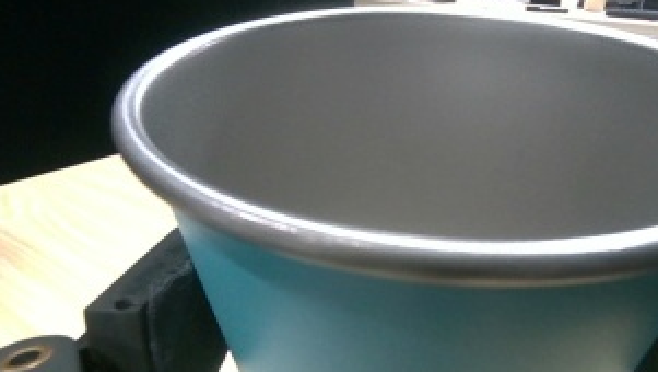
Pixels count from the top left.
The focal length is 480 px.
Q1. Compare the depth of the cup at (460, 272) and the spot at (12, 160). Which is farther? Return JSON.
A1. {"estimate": "spot at (12, 160)"}

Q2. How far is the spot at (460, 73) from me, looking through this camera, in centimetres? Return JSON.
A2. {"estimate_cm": 11.1}

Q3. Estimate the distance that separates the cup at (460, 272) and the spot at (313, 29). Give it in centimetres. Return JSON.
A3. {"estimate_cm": 7.5}

